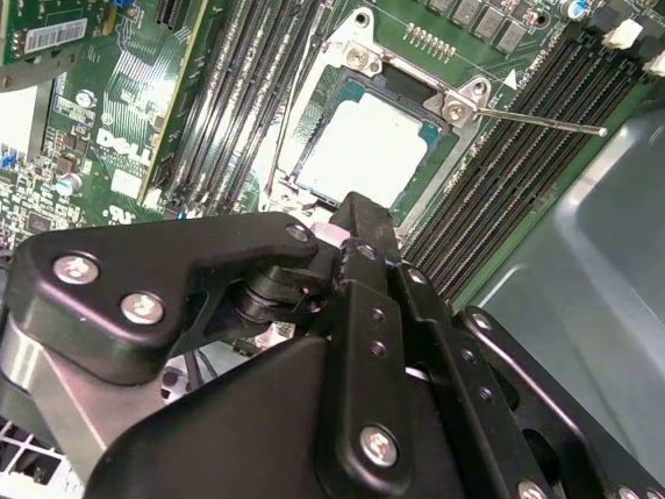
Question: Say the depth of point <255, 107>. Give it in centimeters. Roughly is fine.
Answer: I'd say 20cm.

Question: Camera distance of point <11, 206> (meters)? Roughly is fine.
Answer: It's roughly 0.23m from the lens.

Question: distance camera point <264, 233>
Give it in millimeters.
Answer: 105mm from the camera.

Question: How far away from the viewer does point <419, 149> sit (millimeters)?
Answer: It's roughly 200mm from the lens.

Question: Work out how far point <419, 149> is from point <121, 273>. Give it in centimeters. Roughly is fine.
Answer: 15cm or so.

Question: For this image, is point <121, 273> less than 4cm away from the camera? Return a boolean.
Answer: False

